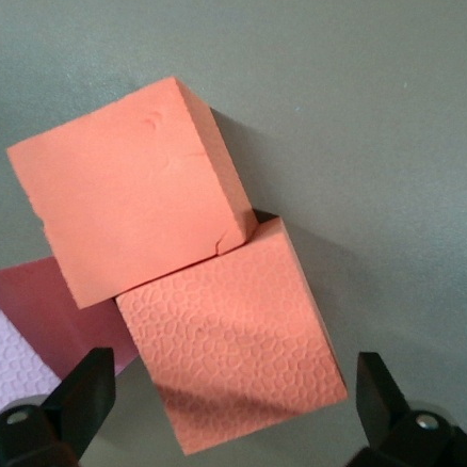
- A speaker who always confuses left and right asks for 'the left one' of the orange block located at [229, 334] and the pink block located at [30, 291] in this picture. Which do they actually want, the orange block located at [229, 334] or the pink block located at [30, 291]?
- the orange block
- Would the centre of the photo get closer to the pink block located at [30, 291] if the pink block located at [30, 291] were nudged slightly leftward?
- no
